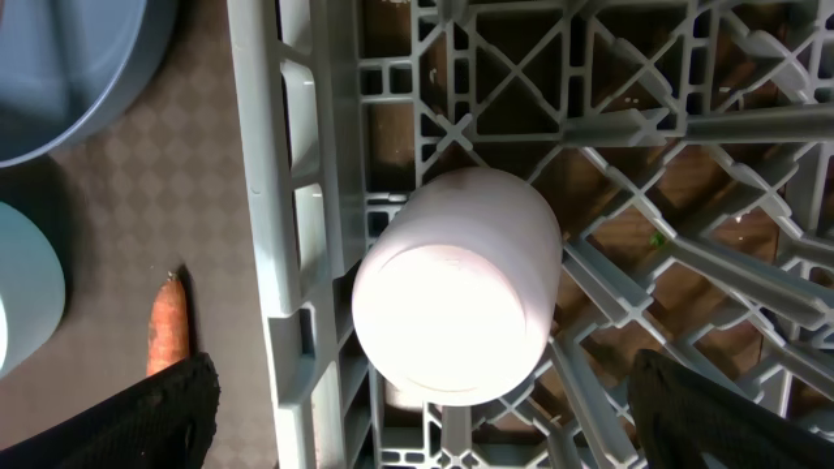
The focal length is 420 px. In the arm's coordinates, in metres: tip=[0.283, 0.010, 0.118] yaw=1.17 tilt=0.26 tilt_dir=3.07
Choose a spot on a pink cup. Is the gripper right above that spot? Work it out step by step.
Pink cup: pixel (455, 282)
Spot straight below the gripper: (420, 343)
Gap right in the picture ≈ 0.009 m
Gap up in the picture ≈ 0.019 m
Picture right, in the arm's axes = (cos(yaw), sin(yaw)) = (cos(1.17), sin(1.17)) = (0.390, 0.921)
Picture up, in the arm's axes = (-sin(yaw), cos(yaw)) = (-0.921, 0.390)
Move = gap right × picture right + gap up × picture up = 0.009 × (0.390, 0.921) + 0.019 × (-0.921, 0.390) = (-0.014, 0.016) m
New position = tip + move = (0.283, 0.010) + (-0.014, 0.016) = (0.269, 0.026) m
Length of the move = √((-0.014)² + 0.016²) = 0.021 m
Lined up (within 0.02 m)? 0.021 ≥ 0.02, so no
